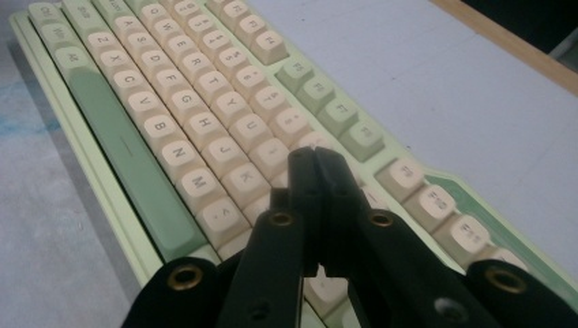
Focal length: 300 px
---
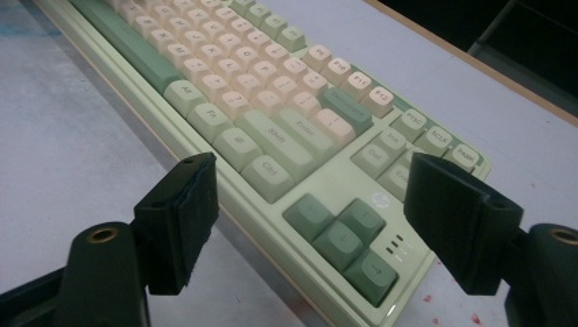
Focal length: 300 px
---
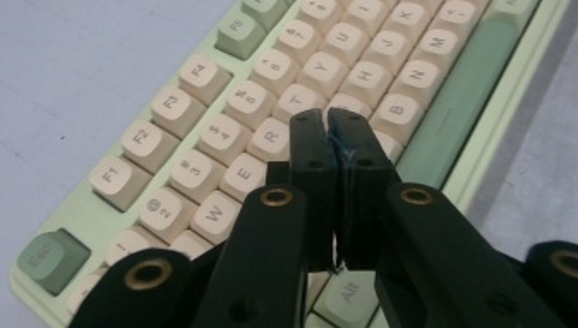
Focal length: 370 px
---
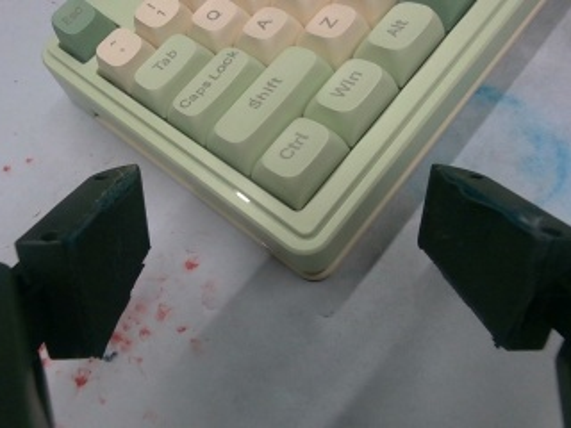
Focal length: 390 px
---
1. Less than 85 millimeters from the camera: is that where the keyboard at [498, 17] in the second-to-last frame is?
No
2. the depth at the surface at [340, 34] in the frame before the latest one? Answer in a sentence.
Relative to the camera, the surface at [340, 34] in the frame before the latest one sits at a depth of 165 millimeters.
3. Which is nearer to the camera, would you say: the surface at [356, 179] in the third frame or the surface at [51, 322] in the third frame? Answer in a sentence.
Between the surface at [51, 322] in the third frame and the surface at [356, 179] in the third frame, the nearer to the camera turns out to be the surface at [356, 179] in the third frame.
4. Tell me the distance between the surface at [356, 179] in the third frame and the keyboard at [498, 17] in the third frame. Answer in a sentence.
The distance separating the surface at [356, 179] in the third frame and the keyboard at [498, 17] in the third frame is roughly 126 millimeters.
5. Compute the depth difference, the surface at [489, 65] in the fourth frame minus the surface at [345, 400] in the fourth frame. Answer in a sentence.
Relative to the surface at [345, 400] in the fourth frame, the surface at [489, 65] in the fourth frame is further back by 23 millimeters.
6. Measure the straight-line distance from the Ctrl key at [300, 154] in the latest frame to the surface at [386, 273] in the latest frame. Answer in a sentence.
The actual distance between the Ctrl key at [300, 154] in the latest frame and the surface at [386, 273] in the latest frame is close to 43 millimeters.
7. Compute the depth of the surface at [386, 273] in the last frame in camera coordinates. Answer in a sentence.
Looking through the camera, the surface at [386, 273] in the last frame is about 113 millimeters away.
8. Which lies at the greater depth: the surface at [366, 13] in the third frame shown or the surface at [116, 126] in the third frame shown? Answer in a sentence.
Between the surface at [366, 13] in the third frame shown and the surface at [116, 126] in the third frame shown, the more distant from the lens is the surface at [116, 126] in the third frame shown.
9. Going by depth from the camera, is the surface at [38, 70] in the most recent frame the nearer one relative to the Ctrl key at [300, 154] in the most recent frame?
No
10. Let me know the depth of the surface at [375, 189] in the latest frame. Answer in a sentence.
Along the camera's viewing axis, the surface at [375, 189] in the latest frame is 106 millimeters out.
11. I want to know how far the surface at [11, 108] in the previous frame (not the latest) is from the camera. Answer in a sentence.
The surface at [11, 108] in the previous frame (not the latest) has a depth from the camera of 240 millimeters.
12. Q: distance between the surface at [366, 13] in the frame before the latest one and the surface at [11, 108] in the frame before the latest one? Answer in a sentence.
From the surface at [366, 13] in the frame before the latest one to the surface at [11, 108] in the frame before the latest one it is 224 millimeters.
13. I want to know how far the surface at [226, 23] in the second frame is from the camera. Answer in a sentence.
From where the picture was taken, the surface at [226, 23] in the second frame is about 225 millimeters away.
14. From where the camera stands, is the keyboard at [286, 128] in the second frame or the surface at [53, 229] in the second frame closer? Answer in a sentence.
Looking at the keyboard at [286, 128] in the second frame and the surface at [53, 229] in the second frame, what sits nearer the lens is the surface at [53, 229] in the second frame.
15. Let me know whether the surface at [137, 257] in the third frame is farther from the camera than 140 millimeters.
No
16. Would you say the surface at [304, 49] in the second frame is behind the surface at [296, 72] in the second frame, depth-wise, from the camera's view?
Yes
